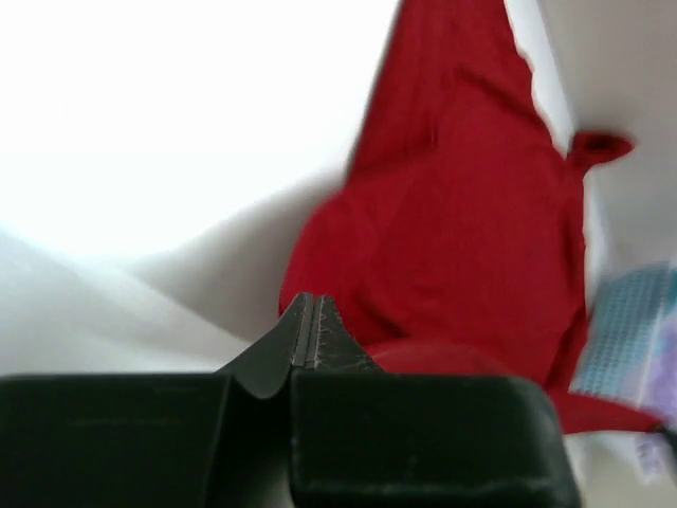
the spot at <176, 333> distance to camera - 222 millimeters.
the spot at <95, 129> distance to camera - 187 millimeters.
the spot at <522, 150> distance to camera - 483 millimeters.
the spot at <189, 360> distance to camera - 229 millimeters.
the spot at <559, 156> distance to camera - 552 millimeters.
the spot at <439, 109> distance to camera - 366 millimeters.
